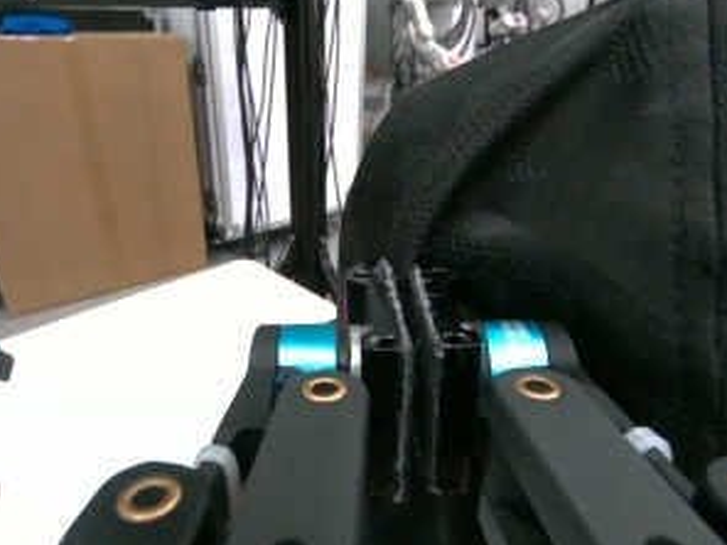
The point at <141, 367> has a depth from the camera of 0.54 m.
The z-distance from the camera to the point at <205, 315> is 0.64 m.
The additional distance from the camera to the point at <202, 131>, beyond the point at <313, 89>, is 0.74 m.
Of the point at <195, 133> and the point at <119, 150>, the one sitting further away is the point at <195, 133>.
Along the camera's viewing axis, the point at <254, 212> is 1.41 m out.
The direct distance between the point at <313, 89> and the point at <119, 150> works out to 0.86 m.
